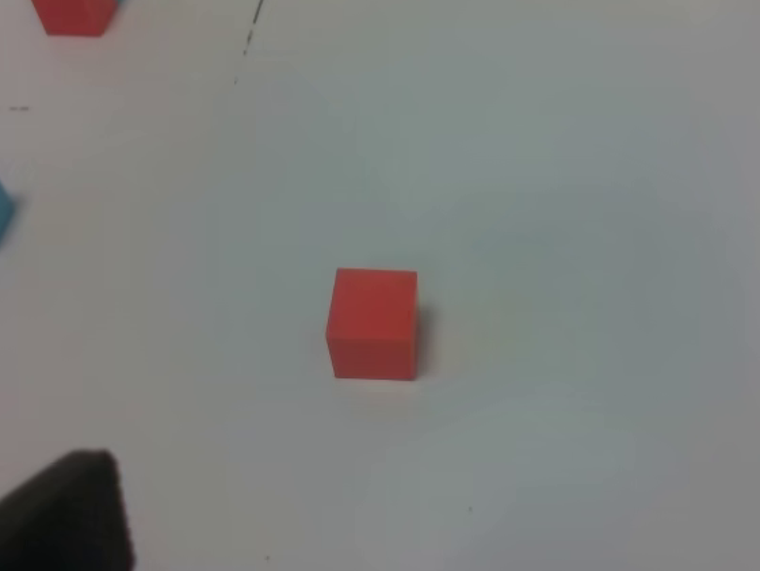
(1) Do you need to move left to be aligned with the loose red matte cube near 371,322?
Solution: Yep.
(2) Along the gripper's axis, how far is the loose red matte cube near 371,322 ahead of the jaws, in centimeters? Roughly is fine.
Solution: About 25 centimeters.
